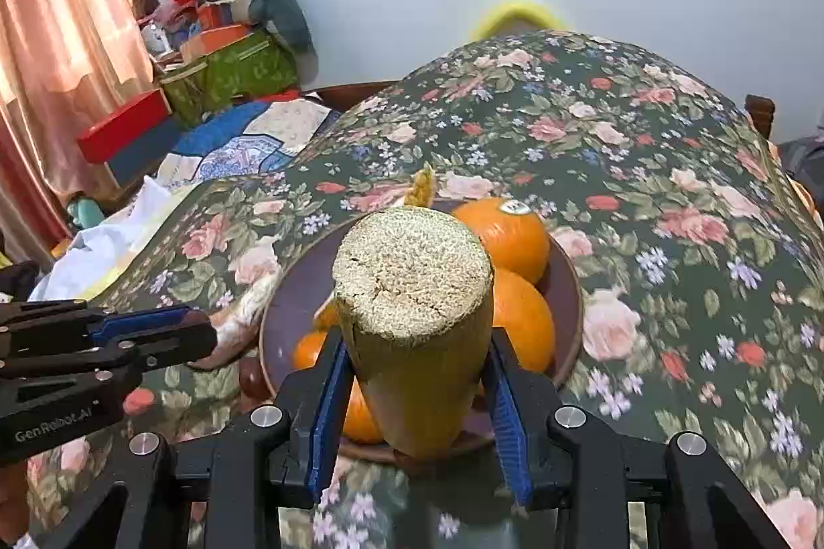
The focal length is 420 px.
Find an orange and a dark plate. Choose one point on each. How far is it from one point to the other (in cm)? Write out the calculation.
Orange: at (512, 233), depth ≈ 21.6 cm
Dark plate: at (304, 285), depth ≈ 27.8 cm
Difference across the image ≈ 13.2 cm
Depth difference = 27.8 - 21.6 = 6.2 cm
Straight-line distance = √(difference across the image² + depth difference²) = √(13.2² + 6.2²) = 14.6 cm
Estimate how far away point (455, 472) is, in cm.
17.1
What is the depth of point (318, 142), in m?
0.623
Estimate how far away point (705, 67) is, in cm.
108.1
